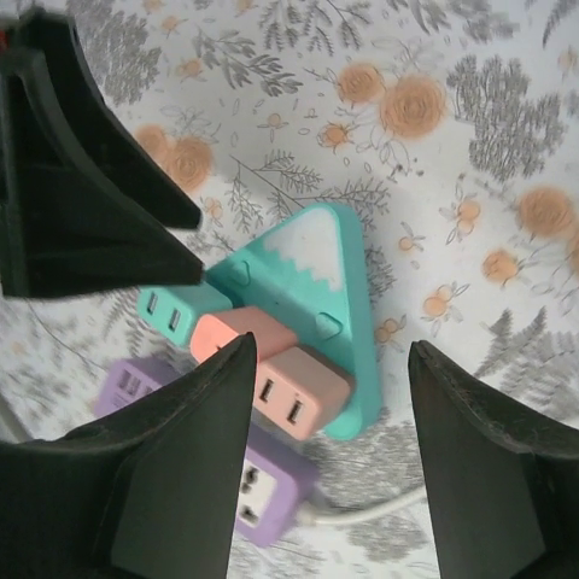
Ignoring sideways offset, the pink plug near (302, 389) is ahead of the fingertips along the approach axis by 3 centimeters.
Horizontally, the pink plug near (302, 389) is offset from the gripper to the left.
